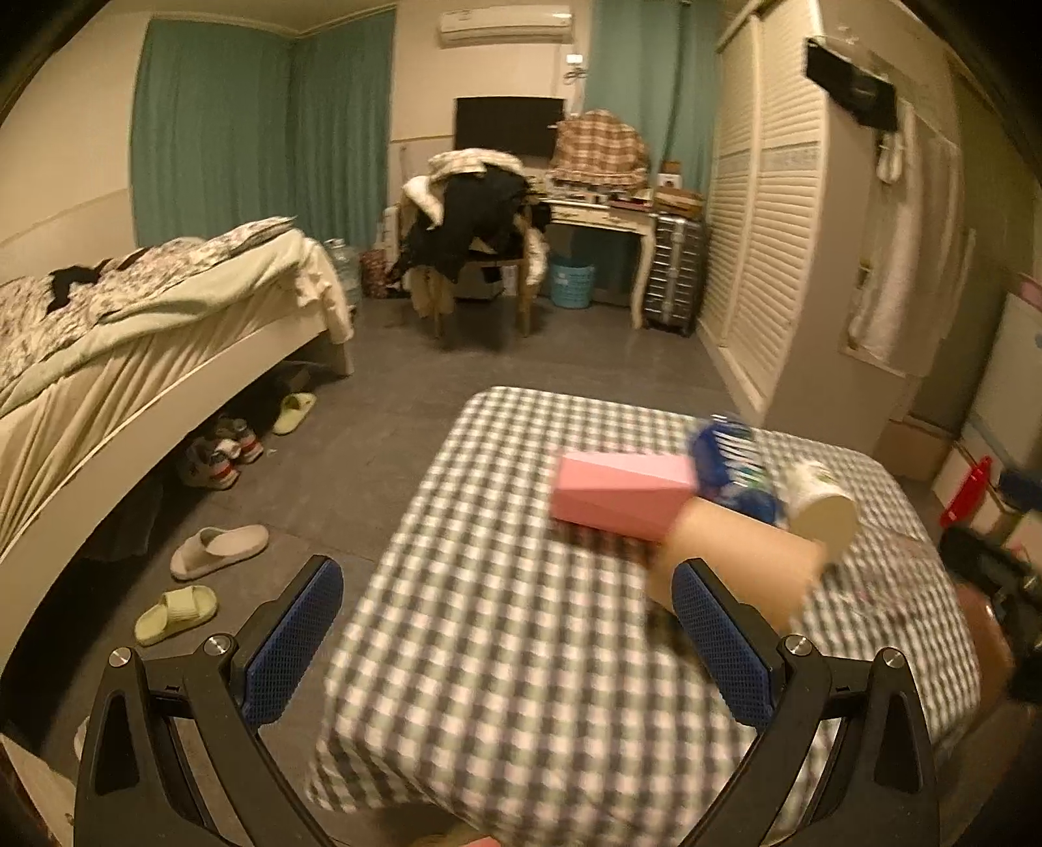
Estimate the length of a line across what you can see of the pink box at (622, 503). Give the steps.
Actual size ≈ 5.8 cm
Opposite edges: (622, 535), (624, 454)
Size in the image = √((624 − 622)² + (535 − 454)²) = 81 px
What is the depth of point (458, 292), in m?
2.348
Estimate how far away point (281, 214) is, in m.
2.561
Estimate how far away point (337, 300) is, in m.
1.324
